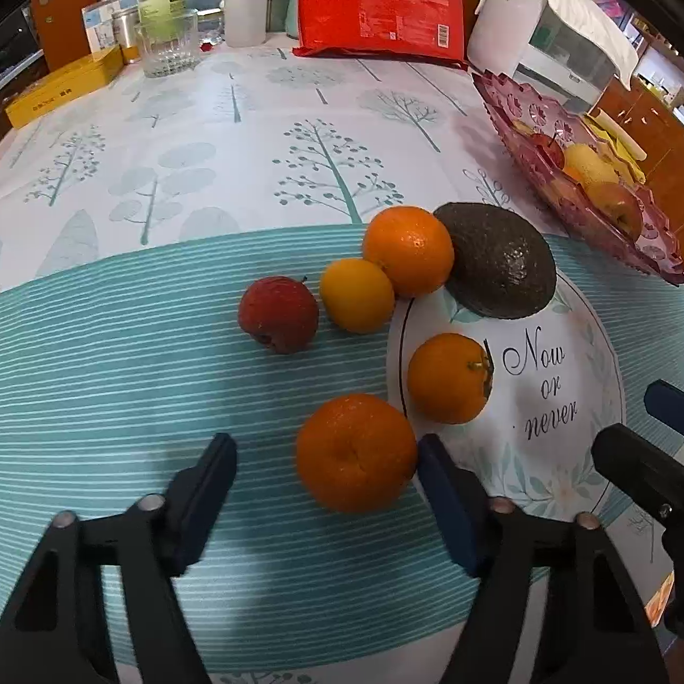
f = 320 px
Measured in real life, the longer item of the dark avocado and the small red fruit at (278, 312) is the dark avocado.
direction to move the small red fruit at (278, 312) to reach the dark avocado, left or right: right
